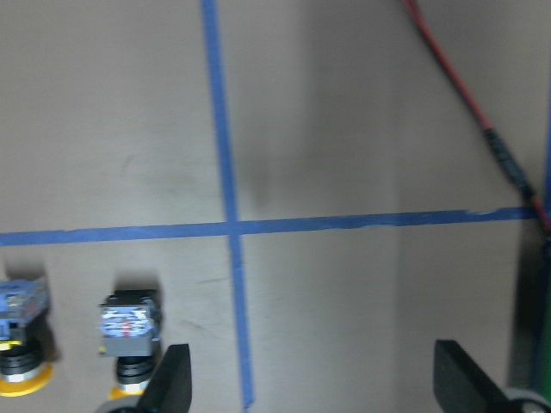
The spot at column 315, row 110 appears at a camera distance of 28.0 cm.
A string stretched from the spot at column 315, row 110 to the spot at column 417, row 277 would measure 15.1 cm.
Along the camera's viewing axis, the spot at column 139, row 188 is 28.6 cm out.
